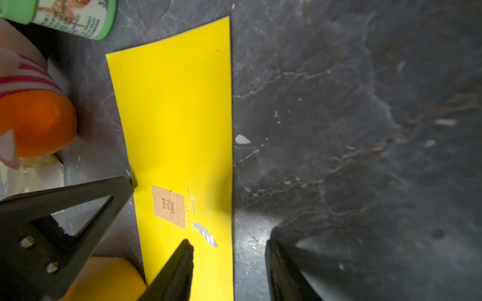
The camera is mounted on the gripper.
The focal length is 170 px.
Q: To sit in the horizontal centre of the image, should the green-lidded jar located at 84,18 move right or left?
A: right
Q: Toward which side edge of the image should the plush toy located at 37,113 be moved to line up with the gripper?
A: right
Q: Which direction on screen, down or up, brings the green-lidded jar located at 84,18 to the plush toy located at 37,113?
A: down
